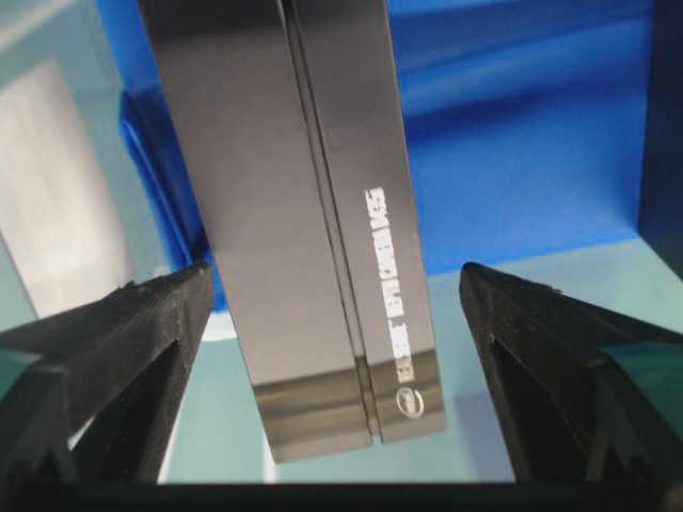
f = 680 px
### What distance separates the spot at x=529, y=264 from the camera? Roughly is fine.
The depth of the spot at x=529, y=264 is 30 centimeters.

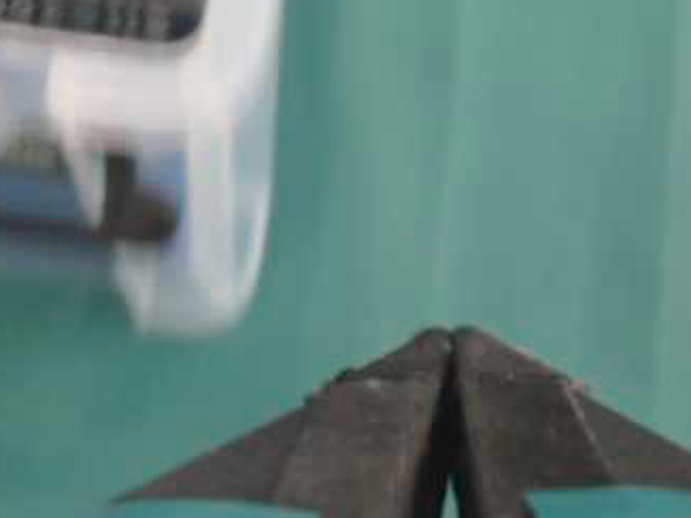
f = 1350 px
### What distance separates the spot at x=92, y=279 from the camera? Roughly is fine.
The depth of the spot at x=92, y=279 is 45 centimeters.

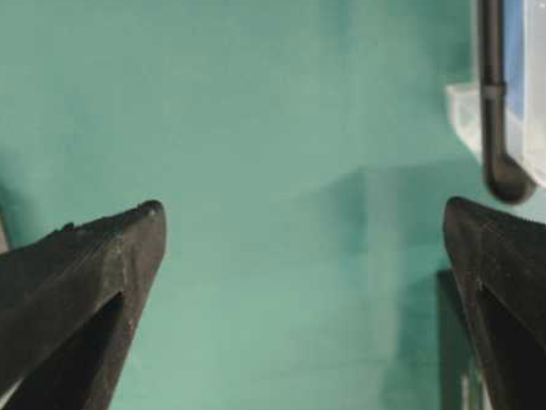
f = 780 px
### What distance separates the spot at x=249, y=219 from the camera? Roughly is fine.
The depth of the spot at x=249, y=219 is 41 centimeters.

